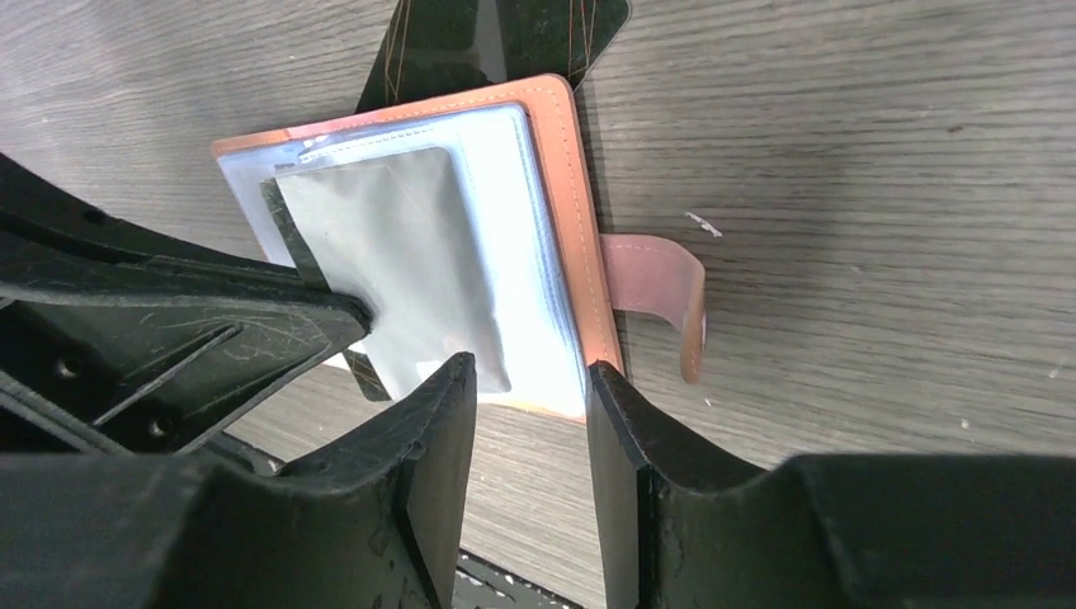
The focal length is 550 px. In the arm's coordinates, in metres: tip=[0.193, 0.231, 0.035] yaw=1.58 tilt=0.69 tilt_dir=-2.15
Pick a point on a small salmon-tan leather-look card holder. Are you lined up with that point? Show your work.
Small salmon-tan leather-look card holder: at (349, 184)
Where the gripper would land if lowered vertically: (562, 341)
Error right in the image ≈ -0.061 m
Error up in the image ≈ 0.041 m
Image right, in the arm's axes = (cos(yaw), sin(yaw)) = (cos(1.58), sin(1.58)) = (-0.009, 1.000)
Image up, in the arm's axes = (-sin(yaw), cos(yaw)) = (-1.000, -0.009)
Move = error right × image right + error up × image up = -0.061 × (-0.009, 1.000) + 0.041 × (-1.000, -0.009) = (-0.040, -0.061) m
New position = tip + move = (0.193, 0.231) + (-0.040, -0.061) = (0.153, 0.170) m
Length of the move = √((-0.040)² + (-0.061)²) = 0.073 m
Lined up (within 0.02 m)? 0.073 ≥ 0.02, so no
